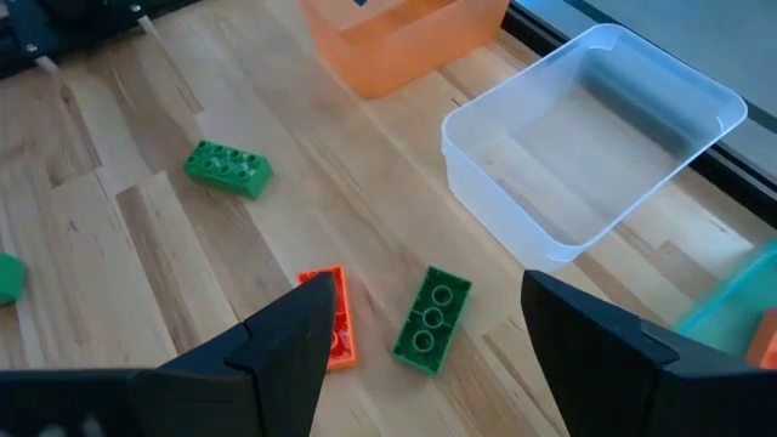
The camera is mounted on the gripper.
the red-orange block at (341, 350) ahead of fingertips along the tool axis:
0.11 m.
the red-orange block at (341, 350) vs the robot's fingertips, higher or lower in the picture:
Lower.
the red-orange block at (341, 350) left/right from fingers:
0.04 m left.
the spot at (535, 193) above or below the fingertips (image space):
Above.
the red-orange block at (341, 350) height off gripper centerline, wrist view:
0.11 m down.
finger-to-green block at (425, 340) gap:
0.15 m.
